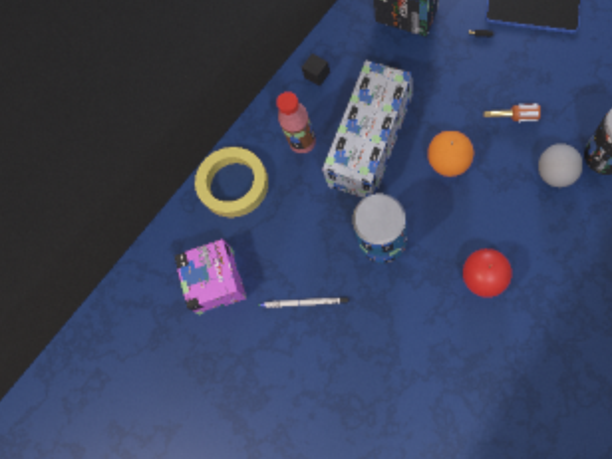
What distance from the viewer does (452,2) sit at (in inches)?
42.14

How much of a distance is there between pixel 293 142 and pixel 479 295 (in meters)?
0.374

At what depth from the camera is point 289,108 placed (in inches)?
35.71

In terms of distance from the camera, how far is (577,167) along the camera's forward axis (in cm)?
88.3

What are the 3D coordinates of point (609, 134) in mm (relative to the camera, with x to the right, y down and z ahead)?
(431, -137, 833)

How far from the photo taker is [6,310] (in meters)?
1.451

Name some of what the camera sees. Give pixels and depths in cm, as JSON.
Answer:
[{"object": "bottle", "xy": [295, 124], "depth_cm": 93.6}, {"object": "can", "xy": [380, 227], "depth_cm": 85.1}]

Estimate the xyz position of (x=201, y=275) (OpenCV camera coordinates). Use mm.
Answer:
(-146, 65, 933)

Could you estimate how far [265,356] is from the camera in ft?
3.069

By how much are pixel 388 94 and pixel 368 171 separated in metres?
0.133

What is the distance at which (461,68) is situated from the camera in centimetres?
102.8

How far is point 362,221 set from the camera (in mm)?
858

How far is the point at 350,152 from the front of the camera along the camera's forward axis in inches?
36.80

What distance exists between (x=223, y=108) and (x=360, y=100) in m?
0.784
